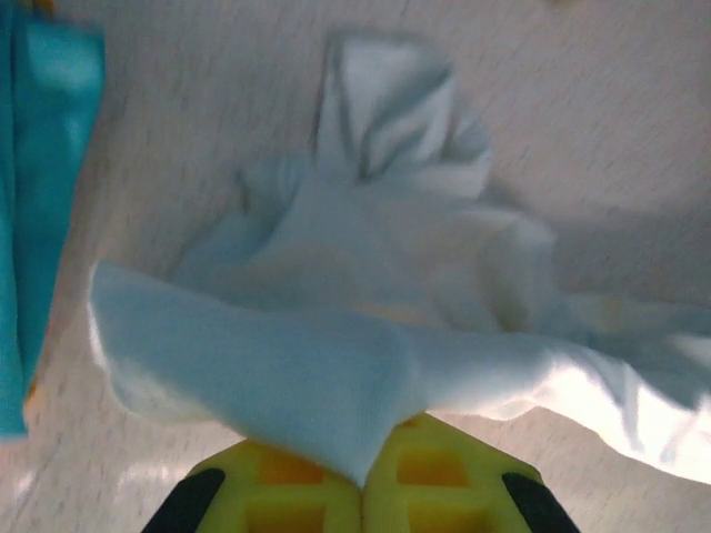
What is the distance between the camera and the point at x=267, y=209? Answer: approx. 266 mm
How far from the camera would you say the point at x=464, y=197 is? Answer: approx. 315 mm
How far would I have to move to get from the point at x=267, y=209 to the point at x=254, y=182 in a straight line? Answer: approx. 18 mm
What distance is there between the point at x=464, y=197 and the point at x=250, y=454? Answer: approx. 277 mm
